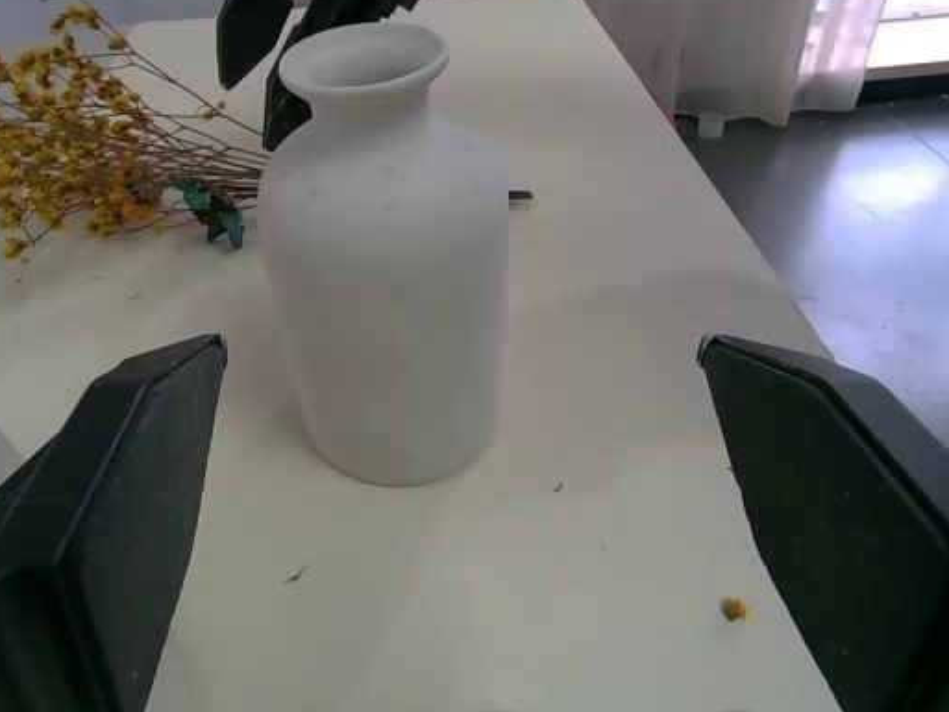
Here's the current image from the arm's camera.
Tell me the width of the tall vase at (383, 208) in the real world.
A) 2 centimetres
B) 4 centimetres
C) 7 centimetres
C

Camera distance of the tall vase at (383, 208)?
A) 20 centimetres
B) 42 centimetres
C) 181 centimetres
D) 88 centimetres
A

